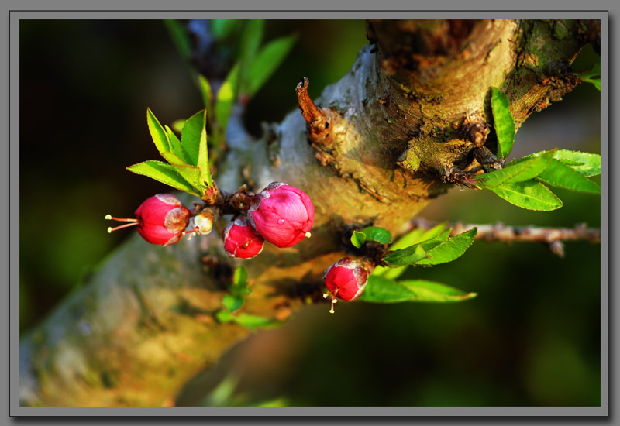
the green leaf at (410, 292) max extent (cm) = 3.4
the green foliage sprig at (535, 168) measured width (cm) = 2.9
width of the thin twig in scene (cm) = 0.5
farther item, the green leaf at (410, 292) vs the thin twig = thin twig
